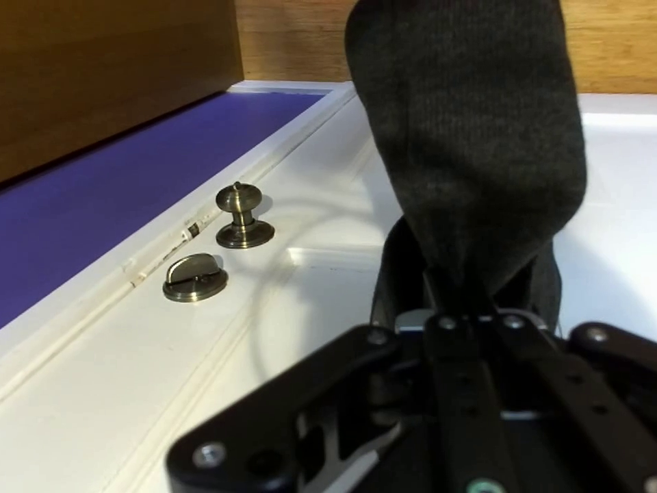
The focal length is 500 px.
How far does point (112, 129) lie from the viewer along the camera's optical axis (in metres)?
0.993

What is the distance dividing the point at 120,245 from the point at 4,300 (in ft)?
0.386

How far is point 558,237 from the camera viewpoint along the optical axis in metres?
0.573

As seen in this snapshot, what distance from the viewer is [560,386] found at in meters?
0.093

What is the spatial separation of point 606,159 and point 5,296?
863mm

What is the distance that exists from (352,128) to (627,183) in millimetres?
540

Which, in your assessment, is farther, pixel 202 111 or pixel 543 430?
pixel 202 111

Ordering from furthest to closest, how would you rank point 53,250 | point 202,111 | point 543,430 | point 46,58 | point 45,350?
point 202,111
point 46,58
point 53,250
point 45,350
point 543,430

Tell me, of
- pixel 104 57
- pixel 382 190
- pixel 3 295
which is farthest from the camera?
pixel 104 57

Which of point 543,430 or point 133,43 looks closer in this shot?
point 543,430

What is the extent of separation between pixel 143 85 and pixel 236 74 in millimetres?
447

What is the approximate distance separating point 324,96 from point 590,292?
3.361 feet

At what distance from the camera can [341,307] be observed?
1.620ft

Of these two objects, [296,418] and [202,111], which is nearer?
[296,418]

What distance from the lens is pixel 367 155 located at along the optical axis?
2.915 ft

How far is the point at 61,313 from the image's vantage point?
0.453 metres

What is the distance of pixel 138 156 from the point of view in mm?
918

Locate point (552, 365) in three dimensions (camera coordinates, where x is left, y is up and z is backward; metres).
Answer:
(-0.046, -0.024, -0.099)

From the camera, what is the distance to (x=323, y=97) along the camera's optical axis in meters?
1.251

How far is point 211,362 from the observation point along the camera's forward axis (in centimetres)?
41.7

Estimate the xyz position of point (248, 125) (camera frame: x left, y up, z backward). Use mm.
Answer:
(170, 260, -1092)

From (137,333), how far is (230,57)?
1139mm

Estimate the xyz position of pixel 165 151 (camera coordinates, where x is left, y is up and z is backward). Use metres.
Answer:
(0.299, 0.175, -0.946)
